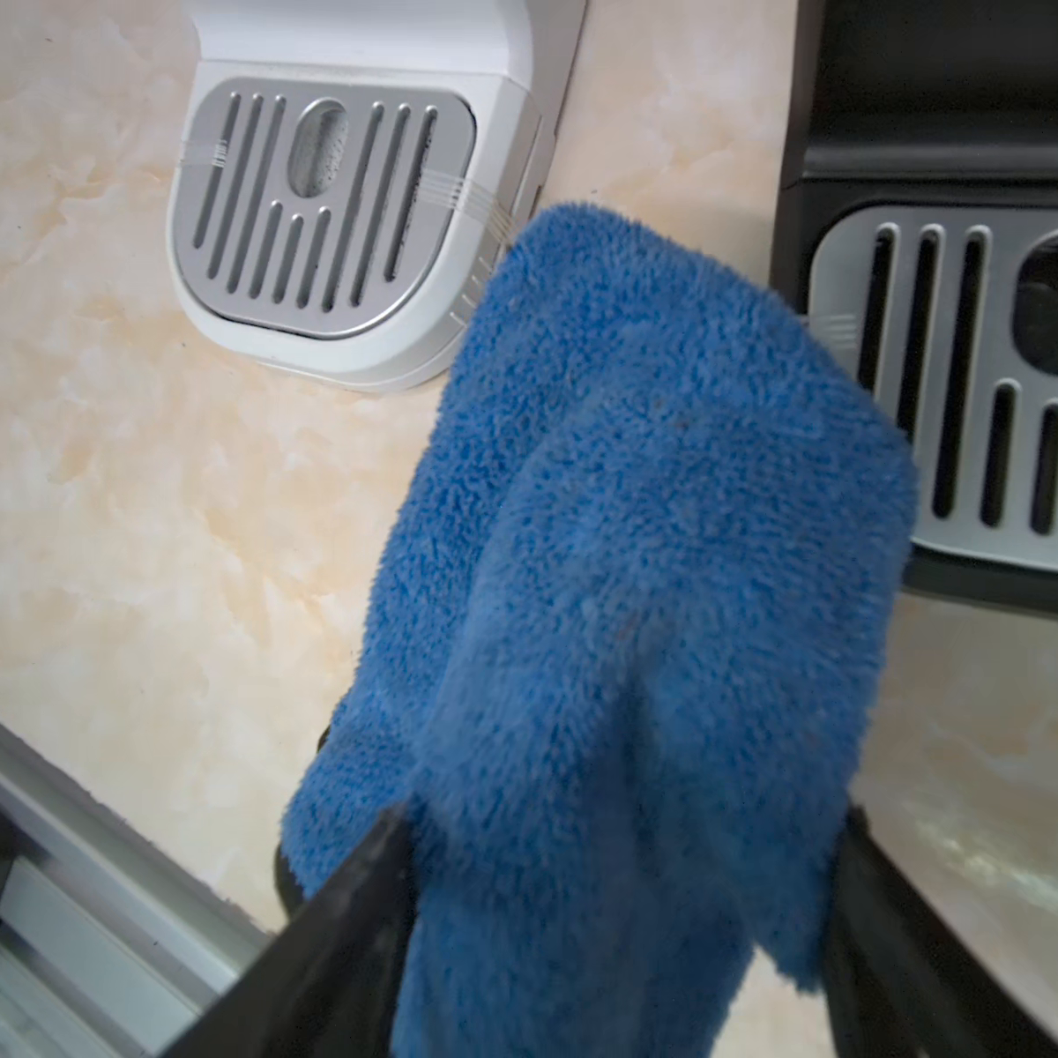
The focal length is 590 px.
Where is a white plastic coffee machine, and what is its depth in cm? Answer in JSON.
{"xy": [371, 119], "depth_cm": 16.8}
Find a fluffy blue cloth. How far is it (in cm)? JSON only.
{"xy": [636, 626], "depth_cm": 8.0}
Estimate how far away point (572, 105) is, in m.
0.179
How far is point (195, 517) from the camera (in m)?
0.205
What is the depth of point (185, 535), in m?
0.205
